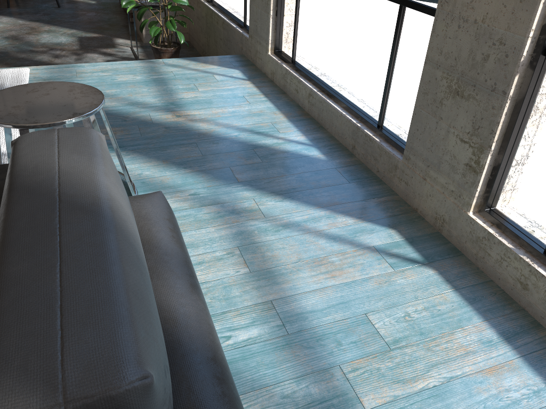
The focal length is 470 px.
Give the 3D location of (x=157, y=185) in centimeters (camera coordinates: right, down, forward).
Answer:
(-55, -9, 225)

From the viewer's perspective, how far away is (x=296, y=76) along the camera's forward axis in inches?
126

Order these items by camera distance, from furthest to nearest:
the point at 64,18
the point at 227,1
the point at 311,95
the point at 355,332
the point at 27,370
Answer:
1. the point at 64,18
2. the point at 227,1
3. the point at 311,95
4. the point at 355,332
5. the point at 27,370

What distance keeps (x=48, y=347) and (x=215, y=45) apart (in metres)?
4.73

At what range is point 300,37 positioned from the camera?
3.19 meters

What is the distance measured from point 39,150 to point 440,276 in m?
1.44

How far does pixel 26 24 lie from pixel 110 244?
6.86 meters

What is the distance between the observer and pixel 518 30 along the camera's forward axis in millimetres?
1523

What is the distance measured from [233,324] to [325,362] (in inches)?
12.6

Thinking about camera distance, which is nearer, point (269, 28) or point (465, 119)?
point (465, 119)

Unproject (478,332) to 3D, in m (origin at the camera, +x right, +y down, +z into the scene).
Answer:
(0.68, 0.43, 1.58)

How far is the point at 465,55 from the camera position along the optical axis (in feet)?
5.74

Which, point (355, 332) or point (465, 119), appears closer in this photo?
point (355, 332)

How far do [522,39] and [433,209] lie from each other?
782 millimetres

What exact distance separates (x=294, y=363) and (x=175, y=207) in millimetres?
953

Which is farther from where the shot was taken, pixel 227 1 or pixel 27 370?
pixel 227 1

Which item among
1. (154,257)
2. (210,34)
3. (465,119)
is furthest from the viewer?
(210,34)

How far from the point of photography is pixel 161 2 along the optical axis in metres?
5.15

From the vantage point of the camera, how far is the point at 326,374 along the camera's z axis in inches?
55.3

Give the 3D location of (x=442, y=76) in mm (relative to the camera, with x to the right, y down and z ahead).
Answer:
(673, -507, 1879)

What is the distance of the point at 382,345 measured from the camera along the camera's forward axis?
151cm

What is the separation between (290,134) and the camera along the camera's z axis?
2805mm

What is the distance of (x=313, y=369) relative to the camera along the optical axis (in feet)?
4.65
